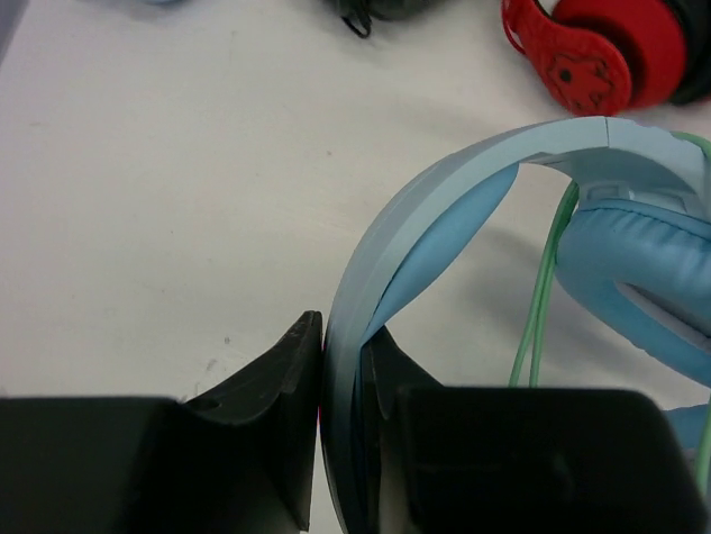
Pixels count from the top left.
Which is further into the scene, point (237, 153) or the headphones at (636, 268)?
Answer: Point (237, 153).
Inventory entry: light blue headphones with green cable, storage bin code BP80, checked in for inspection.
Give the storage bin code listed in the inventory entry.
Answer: The storage bin code is BP80.
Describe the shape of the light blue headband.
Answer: A curved arch
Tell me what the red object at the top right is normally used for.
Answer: It is normally used for listening to music or other audio.
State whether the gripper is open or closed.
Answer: The gripper is closed around the light blue headband.
